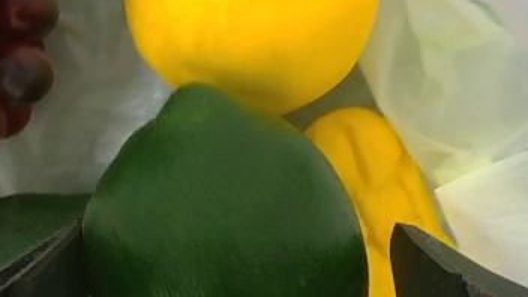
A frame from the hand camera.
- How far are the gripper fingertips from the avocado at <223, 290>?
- about 37 millimeters
